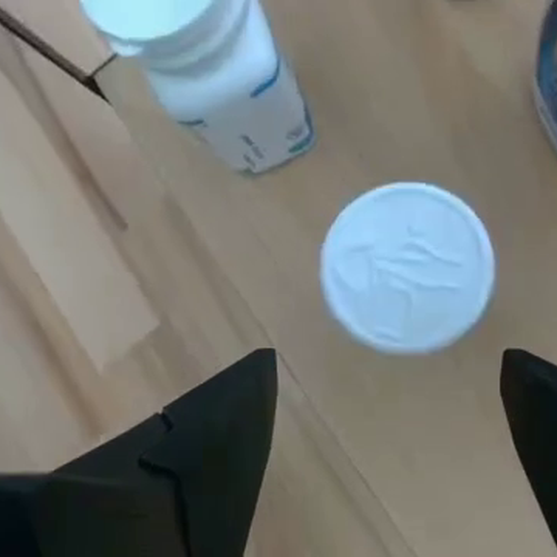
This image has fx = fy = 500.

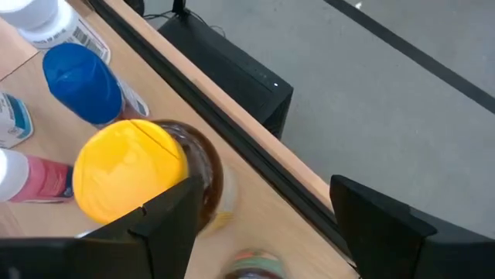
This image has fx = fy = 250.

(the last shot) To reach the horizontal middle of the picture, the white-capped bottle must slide right.
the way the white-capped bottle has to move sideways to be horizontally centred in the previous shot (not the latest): left.
